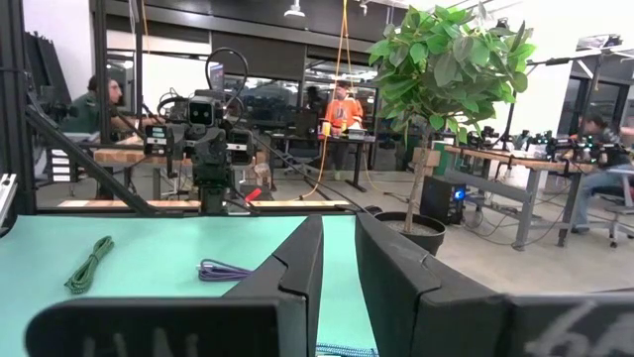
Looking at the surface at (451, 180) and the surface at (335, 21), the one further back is the surface at (335, 21).
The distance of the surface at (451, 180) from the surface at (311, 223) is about 404 centimeters.
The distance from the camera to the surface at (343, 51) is 483 centimeters.
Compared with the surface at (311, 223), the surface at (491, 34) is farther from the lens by 29 centimeters.
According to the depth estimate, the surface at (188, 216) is 72 centimeters from the camera.
